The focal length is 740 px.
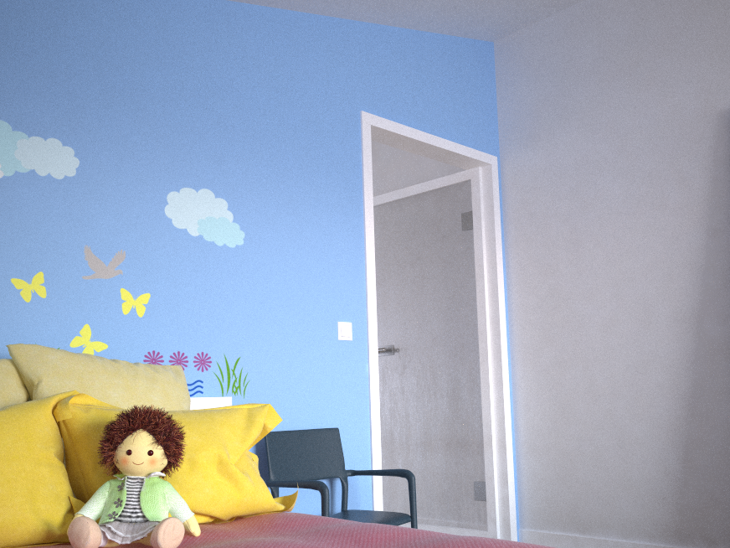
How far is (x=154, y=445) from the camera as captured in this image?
170 centimetres

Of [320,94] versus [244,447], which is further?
[320,94]

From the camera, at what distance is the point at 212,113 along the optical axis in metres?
2.96

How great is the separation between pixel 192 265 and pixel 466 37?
7.33ft

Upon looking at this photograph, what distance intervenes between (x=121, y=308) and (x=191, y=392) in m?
0.39

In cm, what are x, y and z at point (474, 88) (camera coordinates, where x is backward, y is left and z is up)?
(-417, -61, 103)

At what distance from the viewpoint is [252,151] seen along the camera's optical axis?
306 cm

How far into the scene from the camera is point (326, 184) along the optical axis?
331cm

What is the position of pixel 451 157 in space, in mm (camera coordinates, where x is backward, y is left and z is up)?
(-4027, -468, 628)

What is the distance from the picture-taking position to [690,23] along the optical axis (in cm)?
349

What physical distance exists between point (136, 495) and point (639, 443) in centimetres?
255

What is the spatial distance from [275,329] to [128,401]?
36.3 inches

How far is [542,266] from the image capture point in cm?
395

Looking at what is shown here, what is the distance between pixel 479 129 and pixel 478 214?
0.47 meters

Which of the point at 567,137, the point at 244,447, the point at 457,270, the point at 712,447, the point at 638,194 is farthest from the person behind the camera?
the point at 457,270

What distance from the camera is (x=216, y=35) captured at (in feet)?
9.95

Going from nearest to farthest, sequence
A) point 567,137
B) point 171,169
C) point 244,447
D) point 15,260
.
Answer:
point 244,447, point 15,260, point 171,169, point 567,137

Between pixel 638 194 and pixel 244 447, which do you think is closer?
pixel 244 447

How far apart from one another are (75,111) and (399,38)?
1.79 m

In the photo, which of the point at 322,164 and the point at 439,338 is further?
the point at 439,338

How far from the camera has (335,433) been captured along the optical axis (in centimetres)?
306

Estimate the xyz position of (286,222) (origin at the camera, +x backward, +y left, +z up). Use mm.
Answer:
(-3126, 326, 213)

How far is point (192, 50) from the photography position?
2945mm
